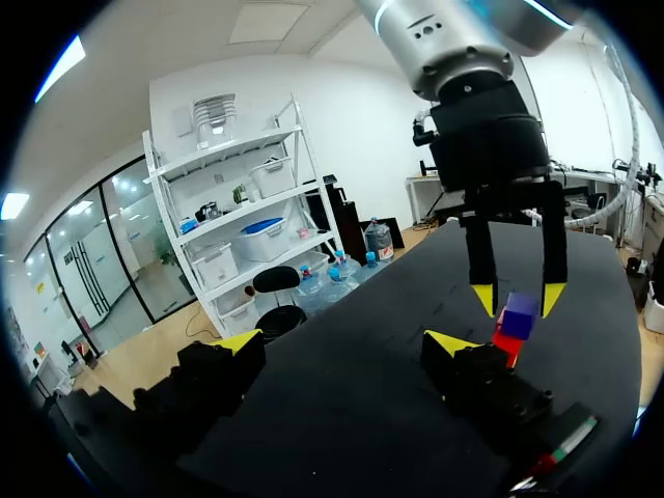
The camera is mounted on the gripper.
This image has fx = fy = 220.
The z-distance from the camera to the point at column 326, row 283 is 1.3 m.
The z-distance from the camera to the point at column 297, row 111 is 1.3 m.
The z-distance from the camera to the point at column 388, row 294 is 0.5 m.
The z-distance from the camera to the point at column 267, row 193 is 1.4 m.
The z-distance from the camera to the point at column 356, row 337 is 0.4 m.
